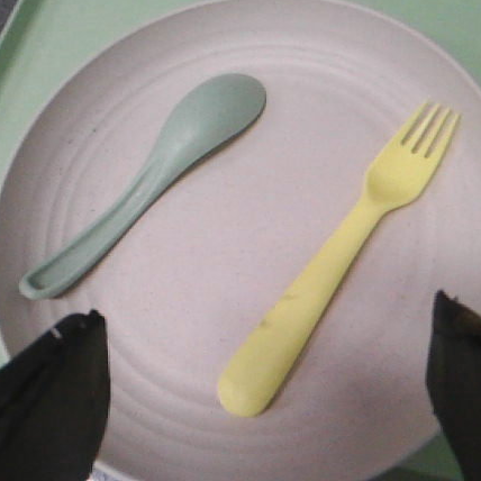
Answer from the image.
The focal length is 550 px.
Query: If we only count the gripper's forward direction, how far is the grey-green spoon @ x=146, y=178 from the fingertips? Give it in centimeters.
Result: 15.6 centimeters.
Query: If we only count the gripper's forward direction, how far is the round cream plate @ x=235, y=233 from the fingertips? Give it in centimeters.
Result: 13.6 centimeters.
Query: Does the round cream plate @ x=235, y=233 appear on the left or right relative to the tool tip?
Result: Left.
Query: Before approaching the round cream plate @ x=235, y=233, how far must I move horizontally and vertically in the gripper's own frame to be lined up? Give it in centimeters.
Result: Left: 1.3 centimeters / down: 3.4 centimeters.
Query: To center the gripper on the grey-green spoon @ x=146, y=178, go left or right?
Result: Left.
